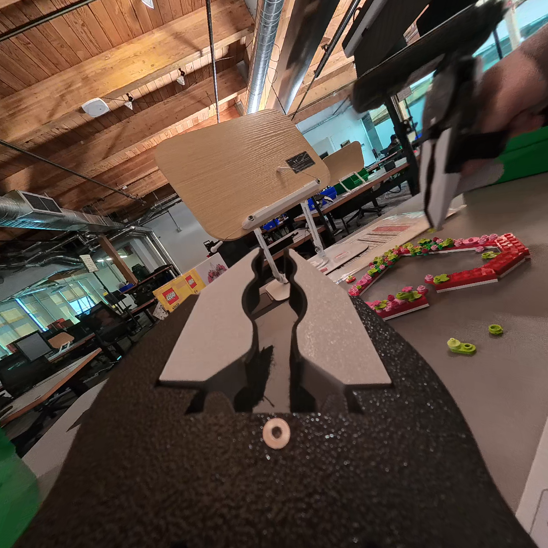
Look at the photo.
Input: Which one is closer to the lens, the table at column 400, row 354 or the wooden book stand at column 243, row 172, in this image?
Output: table
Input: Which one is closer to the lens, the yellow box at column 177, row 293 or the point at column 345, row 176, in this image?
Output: yellow box at column 177, row 293
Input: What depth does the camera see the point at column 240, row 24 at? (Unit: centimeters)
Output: 288
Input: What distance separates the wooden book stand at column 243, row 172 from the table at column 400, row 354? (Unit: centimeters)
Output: 48
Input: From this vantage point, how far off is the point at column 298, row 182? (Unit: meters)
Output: 0.52
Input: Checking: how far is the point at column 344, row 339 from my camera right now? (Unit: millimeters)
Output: 76
